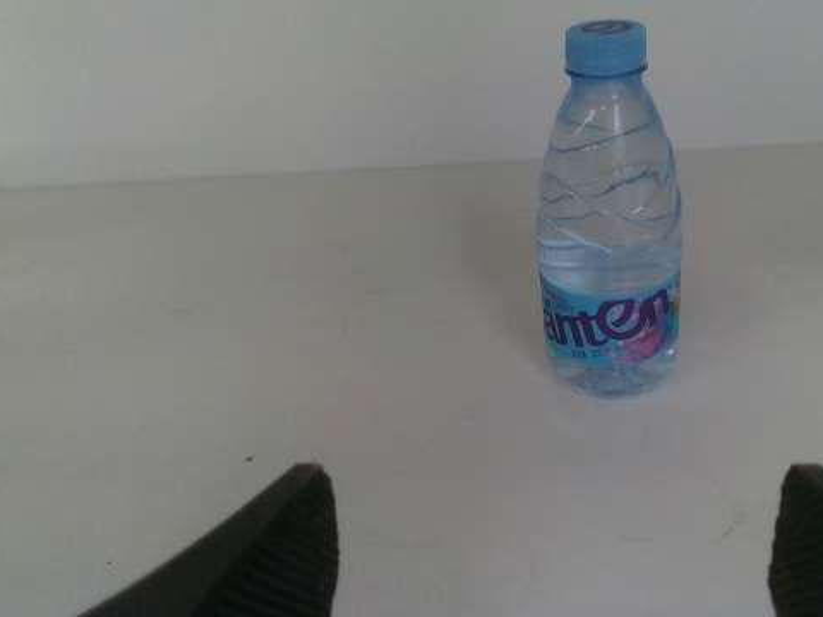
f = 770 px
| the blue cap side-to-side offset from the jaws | 2.6 cm to the right |
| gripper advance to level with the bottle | 20.5 cm |
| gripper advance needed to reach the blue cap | 19.8 cm |
